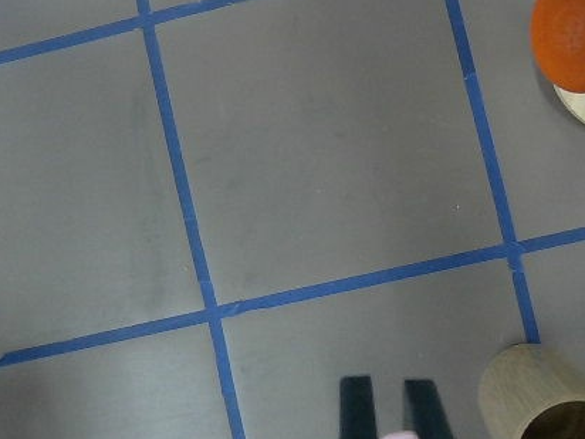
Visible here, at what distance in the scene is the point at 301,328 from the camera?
51.7 centimetres

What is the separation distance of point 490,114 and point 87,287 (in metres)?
0.34

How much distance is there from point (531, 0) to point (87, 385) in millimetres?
457

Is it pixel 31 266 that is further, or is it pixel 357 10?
pixel 31 266

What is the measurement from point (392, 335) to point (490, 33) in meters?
0.24

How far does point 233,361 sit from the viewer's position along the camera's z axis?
52.7cm

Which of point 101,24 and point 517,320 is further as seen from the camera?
point 101,24

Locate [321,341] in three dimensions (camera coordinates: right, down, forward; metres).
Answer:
(0.023, 0.094, 0.516)

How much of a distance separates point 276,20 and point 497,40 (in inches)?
6.73

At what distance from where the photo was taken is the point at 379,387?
0.51 metres

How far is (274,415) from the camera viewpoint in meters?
0.52

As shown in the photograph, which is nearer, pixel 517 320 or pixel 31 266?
pixel 517 320

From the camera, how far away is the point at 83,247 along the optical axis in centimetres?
54.0

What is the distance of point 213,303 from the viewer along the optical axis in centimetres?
52.7

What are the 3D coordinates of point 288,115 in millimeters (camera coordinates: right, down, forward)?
(-3, -81, 511)

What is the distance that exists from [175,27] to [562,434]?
42.4 centimetres

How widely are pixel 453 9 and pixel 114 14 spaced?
26.7cm

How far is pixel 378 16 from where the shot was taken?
49.7 cm

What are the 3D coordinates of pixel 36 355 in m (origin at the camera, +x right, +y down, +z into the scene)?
(-0.204, 0.108, 0.550)

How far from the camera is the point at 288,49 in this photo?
0.51 metres

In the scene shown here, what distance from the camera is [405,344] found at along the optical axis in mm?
506
